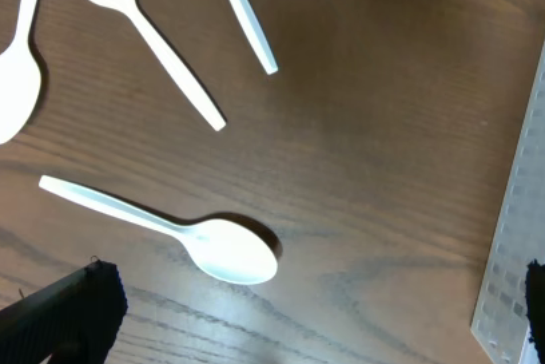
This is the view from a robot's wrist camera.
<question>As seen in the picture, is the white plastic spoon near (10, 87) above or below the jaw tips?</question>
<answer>above</answer>
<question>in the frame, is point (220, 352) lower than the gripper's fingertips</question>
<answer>yes</answer>
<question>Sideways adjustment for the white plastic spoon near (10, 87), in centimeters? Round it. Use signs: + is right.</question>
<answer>-20</answer>
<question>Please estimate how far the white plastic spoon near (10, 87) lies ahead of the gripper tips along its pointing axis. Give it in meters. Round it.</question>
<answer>0.19</answer>
